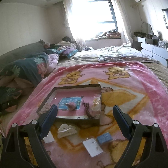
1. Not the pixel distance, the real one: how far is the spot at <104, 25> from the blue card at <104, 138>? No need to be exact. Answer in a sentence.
The distance is about 350 centimeters.
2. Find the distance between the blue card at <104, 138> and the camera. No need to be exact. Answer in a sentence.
It's 19 centimeters away.
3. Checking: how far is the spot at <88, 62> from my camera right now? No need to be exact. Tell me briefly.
95 centimeters.
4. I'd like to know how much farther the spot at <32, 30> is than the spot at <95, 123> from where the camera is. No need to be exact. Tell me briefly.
by 126 centimeters
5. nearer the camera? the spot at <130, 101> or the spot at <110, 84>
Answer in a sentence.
The spot at <130, 101> is the nearer one.
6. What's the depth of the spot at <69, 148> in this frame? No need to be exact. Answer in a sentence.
The depth is 20 centimeters.
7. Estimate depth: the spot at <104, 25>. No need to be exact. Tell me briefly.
247 centimeters or so.
